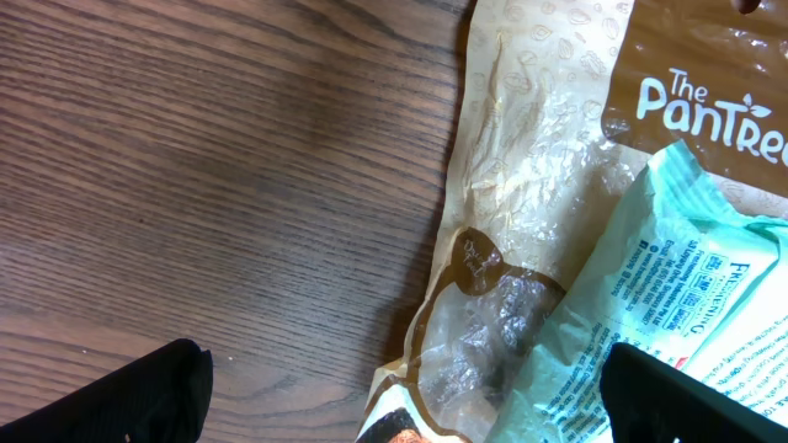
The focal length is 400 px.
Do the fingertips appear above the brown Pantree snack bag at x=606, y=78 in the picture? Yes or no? No
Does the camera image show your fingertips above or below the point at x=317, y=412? Above
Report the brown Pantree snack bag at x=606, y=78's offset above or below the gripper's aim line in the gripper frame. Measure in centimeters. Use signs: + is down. -5.9
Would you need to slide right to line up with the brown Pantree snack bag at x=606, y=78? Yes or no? Yes
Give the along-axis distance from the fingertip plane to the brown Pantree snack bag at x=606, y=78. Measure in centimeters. 4.9
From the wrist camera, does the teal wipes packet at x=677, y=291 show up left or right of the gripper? right
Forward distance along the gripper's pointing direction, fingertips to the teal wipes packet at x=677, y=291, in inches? 0.2
